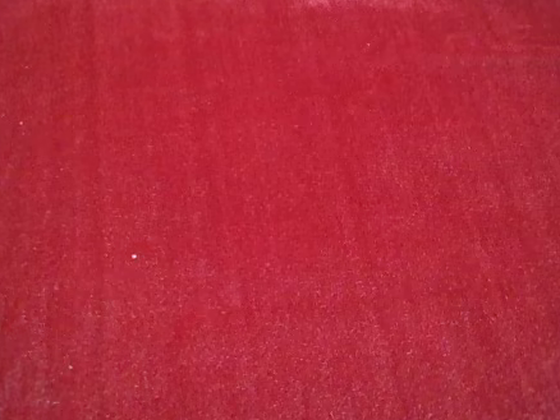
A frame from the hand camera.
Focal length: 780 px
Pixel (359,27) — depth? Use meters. 0.49 m from the camera.
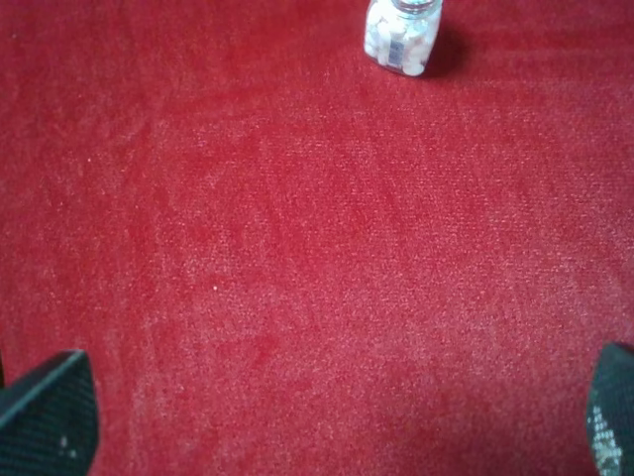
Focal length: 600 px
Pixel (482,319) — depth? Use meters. 0.37 m from the camera.
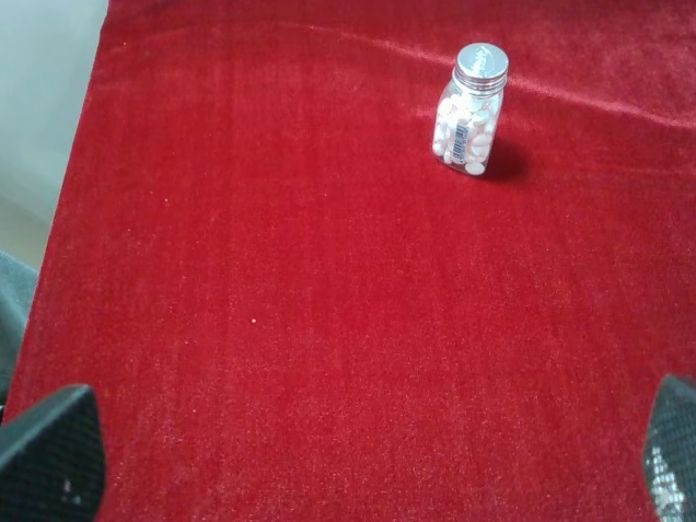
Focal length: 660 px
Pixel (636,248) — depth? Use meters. 0.43 m from the camera.
